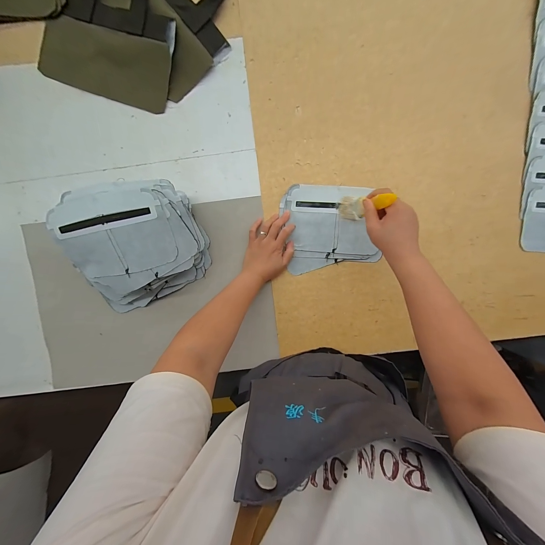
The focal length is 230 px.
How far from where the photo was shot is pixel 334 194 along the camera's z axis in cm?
46.2

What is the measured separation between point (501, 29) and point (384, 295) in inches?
20.59

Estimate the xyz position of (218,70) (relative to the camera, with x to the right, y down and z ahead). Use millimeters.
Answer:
(-103, -385, 442)

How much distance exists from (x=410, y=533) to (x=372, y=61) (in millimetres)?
636

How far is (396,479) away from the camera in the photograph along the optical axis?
0.165 metres

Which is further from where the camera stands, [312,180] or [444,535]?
[312,180]

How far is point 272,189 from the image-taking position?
47.4 centimetres

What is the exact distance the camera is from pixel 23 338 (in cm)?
73.9

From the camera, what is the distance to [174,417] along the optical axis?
0.213 m

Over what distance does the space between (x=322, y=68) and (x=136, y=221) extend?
0.447 meters

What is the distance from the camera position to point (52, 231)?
385mm

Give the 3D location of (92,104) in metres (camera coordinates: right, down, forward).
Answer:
(-0.342, -0.319, 0.439)

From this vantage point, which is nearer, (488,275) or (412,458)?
(412,458)

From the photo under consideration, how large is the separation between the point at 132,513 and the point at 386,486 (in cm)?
16.9

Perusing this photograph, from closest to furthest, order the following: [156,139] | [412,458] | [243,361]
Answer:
[412,458] → [156,139] → [243,361]

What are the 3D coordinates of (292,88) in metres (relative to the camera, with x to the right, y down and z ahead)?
(0.038, -0.355, 0.446)

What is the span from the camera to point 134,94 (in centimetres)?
43.5

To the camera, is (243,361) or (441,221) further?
(243,361)

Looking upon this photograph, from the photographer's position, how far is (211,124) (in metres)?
0.453

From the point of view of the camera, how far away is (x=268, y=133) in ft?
1.491

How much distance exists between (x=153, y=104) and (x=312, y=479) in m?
0.603

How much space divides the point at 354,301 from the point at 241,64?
0.514 metres

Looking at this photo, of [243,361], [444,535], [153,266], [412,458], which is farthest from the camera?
[243,361]
